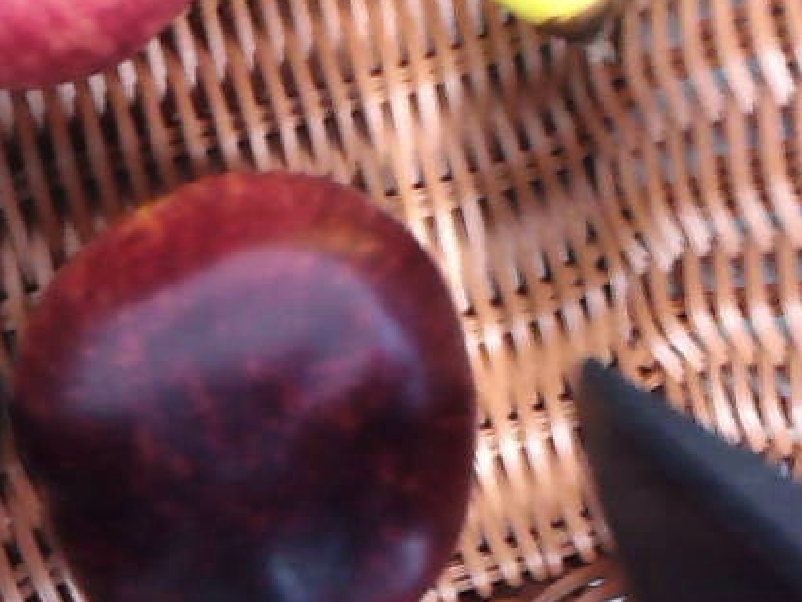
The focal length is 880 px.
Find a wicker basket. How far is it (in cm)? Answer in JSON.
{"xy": [668, 202], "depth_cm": 15.2}
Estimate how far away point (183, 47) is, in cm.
15.5
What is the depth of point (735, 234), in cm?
14.3
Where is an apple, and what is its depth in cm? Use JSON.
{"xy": [245, 416], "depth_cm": 9.9}
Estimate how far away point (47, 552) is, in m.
0.153
